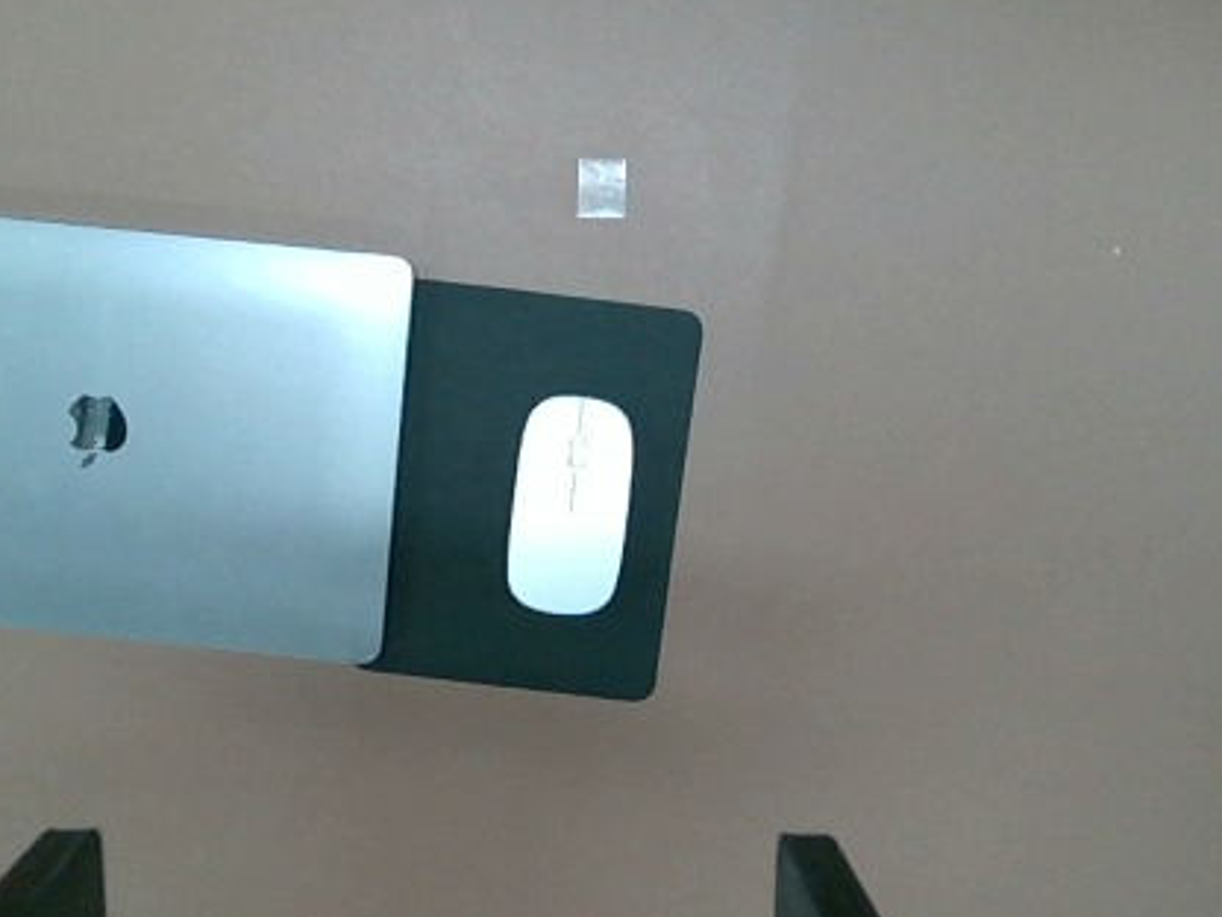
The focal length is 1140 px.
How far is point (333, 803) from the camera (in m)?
0.61
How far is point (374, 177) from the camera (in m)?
0.58
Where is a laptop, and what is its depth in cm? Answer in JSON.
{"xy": [95, 430], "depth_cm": 58.1}
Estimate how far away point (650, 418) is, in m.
0.59
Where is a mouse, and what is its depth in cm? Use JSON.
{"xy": [568, 509], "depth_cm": 59.3}
